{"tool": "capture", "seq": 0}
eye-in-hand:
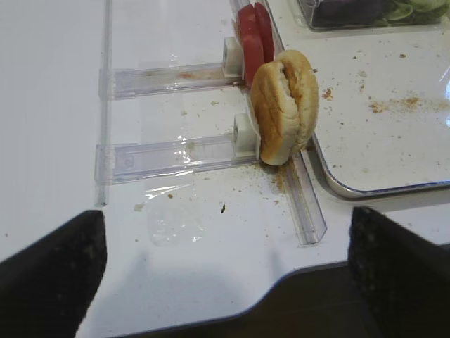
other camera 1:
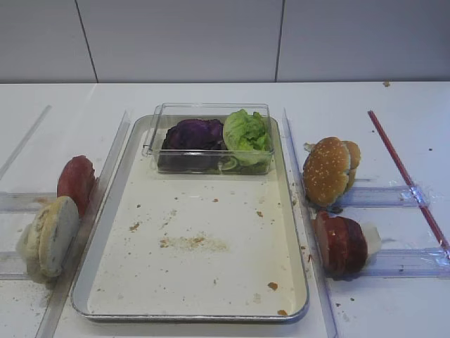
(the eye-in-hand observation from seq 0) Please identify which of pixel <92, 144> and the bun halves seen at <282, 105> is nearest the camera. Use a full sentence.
Comparing pixel <92, 144> and the bun halves seen at <282, 105>, the smaller distance from the camera belongs to the bun halves seen at <282, 105>.
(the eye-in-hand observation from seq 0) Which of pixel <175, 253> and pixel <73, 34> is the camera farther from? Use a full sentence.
When pixel <175, 253> and pixel <73, 34> are compared by camera distance, the farther is pixel <73, 34>.
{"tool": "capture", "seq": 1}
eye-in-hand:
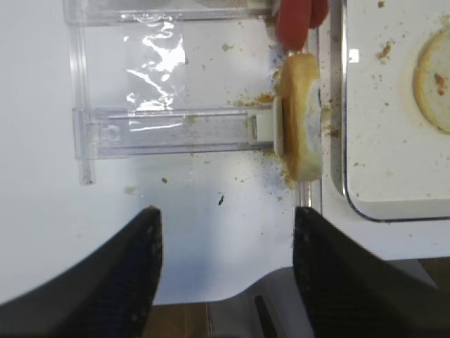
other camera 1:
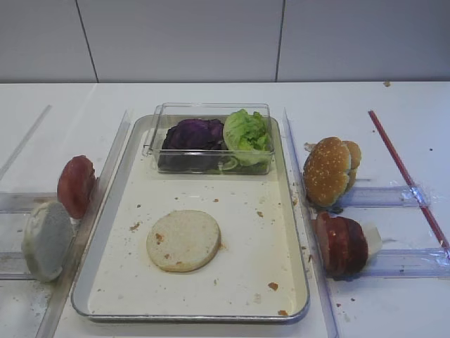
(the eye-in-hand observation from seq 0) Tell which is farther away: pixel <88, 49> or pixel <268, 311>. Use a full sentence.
From the camera's viewpoint, the farther of pixel <88, 49> and pixel <268, 311> is pixel <88, 49>.
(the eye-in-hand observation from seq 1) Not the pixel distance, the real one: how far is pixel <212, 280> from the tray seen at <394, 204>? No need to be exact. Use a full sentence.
Going straight from pixel <212, 280> to the tray seen at <394, 204> covers 16 centimeters.
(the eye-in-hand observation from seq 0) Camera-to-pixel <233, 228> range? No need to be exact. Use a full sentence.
The camera is separated from pixel <233, 228> by 29 centimeters.
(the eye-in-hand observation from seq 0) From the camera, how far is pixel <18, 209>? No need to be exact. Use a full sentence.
The distance from the camera to pixel <18, 209> is 29 centimeters.
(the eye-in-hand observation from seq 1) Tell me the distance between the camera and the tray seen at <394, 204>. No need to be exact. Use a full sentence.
The range from the camera to the tray seen at <394, 204> is 28 centimeters.
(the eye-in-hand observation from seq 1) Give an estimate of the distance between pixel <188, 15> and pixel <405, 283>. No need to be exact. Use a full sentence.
The direct distance between pixel <188, 15> and pixel <405, 283> works out to 24 centimeters.
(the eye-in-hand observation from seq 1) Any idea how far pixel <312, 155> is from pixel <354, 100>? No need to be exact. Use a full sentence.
The vector from pixel <312, 155> to pixel <354, 100> has a length of 10 centimeters.
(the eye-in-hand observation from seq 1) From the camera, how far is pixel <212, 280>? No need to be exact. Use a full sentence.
Along the camera's viewing axis, pixel <212, 280> is 28 centimeters out.
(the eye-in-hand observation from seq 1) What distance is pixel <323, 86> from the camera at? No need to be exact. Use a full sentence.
From the lens, pixel <323, 86> is about 27 centimeters away.
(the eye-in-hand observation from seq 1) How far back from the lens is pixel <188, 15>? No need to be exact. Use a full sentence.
Relative to the camera, pixel <188, 15> sits at a depth of 26 centimeters.
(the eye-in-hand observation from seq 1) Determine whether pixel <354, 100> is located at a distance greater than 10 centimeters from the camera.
Yep.
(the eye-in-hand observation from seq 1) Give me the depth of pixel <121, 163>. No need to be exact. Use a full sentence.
The camera sees pixel <121, 163> at a depth of 27 centimeters.
